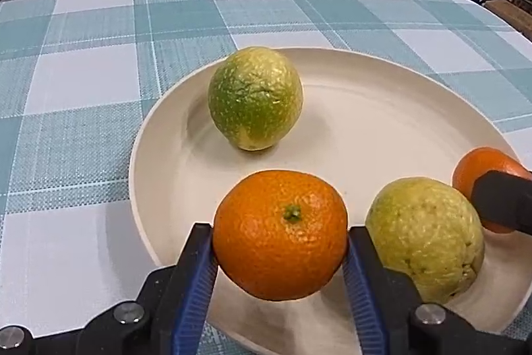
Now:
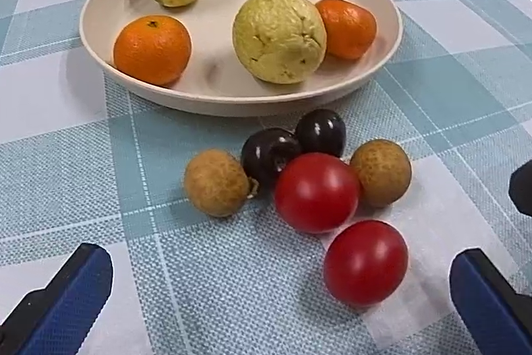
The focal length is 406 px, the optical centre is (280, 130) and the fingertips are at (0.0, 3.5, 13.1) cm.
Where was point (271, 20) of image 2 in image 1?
[432, 245]
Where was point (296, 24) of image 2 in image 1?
[460, 254]
